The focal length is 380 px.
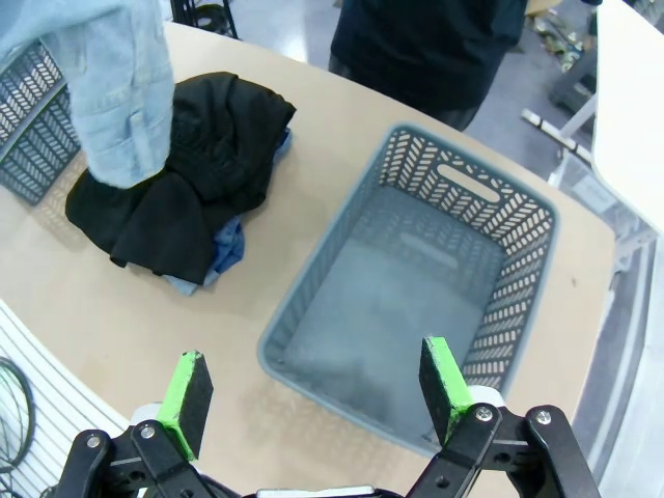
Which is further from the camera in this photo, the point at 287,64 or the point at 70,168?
the point at 287,64

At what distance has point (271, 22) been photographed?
1.837m

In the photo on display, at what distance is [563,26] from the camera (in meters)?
2.121

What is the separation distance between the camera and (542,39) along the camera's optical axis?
205.7 cm

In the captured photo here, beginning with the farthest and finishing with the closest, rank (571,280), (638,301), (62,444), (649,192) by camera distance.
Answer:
(638,301), (649,192), (571,280), (62,444)

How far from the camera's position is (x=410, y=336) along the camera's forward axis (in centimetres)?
44.5

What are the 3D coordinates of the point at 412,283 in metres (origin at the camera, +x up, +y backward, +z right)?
(-0.031, -0.466, 0.101)

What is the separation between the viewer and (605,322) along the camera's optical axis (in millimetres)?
1403

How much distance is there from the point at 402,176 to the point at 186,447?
0.436m

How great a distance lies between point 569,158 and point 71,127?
6.170ft

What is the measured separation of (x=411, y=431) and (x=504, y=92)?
1986 mm

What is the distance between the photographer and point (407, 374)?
43.0 centimetres

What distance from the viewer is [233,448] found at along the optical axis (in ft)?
1.282

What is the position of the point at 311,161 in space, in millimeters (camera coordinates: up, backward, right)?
(136, -517, -28)

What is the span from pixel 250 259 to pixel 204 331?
0.105m

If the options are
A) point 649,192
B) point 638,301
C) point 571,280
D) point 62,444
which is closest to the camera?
point 62,444

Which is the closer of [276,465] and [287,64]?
[276,465]

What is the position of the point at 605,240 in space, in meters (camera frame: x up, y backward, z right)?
(0.031, -0.516, 0.458)

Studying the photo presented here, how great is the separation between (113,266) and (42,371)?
0.617 ft

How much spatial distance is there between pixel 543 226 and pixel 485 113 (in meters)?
1.598

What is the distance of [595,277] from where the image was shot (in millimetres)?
492

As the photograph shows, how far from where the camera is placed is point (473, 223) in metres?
0.485

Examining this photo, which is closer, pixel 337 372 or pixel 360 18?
pixel 337 372
